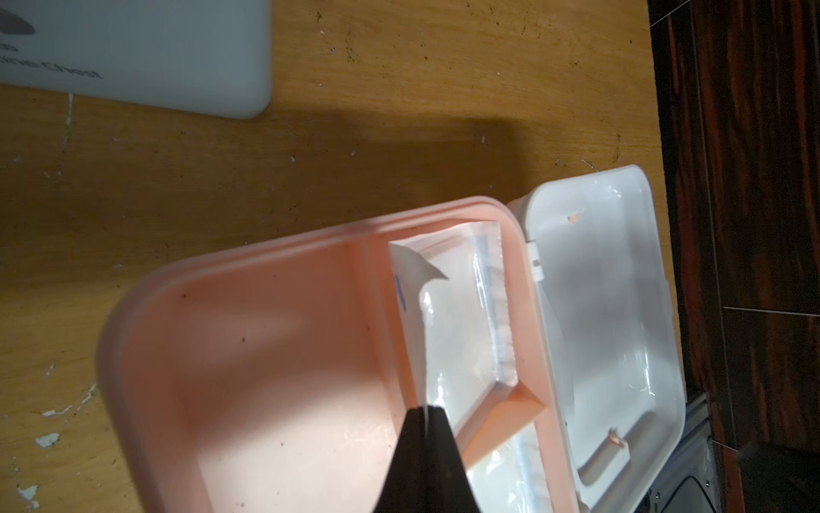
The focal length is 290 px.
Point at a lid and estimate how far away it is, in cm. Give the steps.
Location: (585, 218)
Opposite edges: (576, 177), (648, 487)
Apparent span = √((648 − 576)² + (487 − 177)²) = 318 px
True span ≈ 21.8 cm
Depth = focal length × true span ÷ apparent span = 290 × 21.8 ÷ 318 = 19.9 cm
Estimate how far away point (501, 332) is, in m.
0.158
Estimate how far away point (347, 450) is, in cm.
12.7
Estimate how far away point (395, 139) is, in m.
0.253
